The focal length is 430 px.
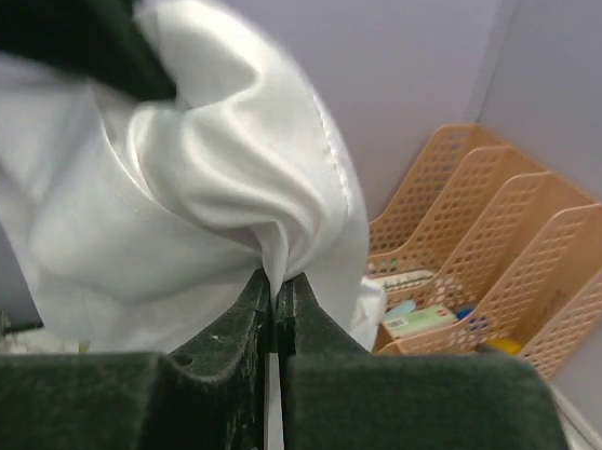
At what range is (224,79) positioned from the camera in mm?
141

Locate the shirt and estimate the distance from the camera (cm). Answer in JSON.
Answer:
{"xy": [188, 179], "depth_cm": 13.4}

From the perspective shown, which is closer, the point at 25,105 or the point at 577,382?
the point at 25,105

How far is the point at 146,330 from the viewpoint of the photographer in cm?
17.0

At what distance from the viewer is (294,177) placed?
0.137 m

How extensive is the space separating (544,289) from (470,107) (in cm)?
31.3

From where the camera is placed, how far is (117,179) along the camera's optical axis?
13.9 centimetres

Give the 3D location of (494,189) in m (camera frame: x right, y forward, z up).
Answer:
(0.309, 0.678, 0.057)

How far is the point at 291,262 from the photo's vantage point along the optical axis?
0.140 metres

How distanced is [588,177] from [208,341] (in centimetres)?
62.7

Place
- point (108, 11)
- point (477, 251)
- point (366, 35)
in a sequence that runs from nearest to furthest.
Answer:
point (108, 11) < point (366, 35) < point (477, 251)

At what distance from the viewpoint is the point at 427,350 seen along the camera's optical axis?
60.6 centimetres

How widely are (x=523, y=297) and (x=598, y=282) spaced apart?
141 millimetres

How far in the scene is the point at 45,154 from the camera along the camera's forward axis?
153 millimetres

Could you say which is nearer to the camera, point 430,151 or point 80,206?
point 80,206

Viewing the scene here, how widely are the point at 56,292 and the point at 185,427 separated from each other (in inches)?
6.03

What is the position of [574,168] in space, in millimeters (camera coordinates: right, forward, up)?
(372, 575, 76)

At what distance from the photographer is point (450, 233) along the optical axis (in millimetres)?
730
